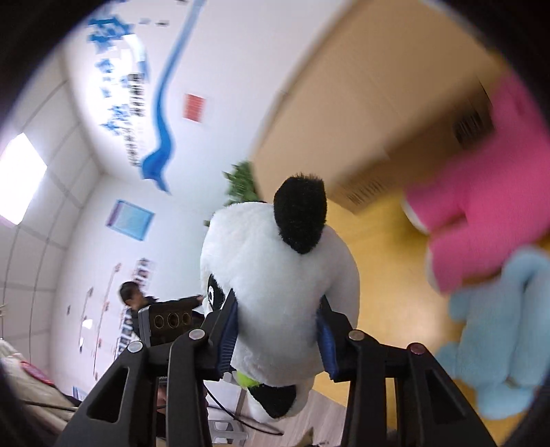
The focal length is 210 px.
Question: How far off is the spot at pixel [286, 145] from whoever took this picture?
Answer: 32.6 cm from the camera.

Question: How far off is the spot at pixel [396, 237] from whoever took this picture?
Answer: 37.7 cm from the camera.

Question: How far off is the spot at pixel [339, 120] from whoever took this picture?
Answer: 22.4 cm from the camera.

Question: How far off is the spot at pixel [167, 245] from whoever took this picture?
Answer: 232.7 cm from the camera.

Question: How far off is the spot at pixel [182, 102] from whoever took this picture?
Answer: 109.7 cm from the camera.

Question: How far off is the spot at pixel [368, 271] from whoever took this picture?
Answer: 42.1 cm from the camera.

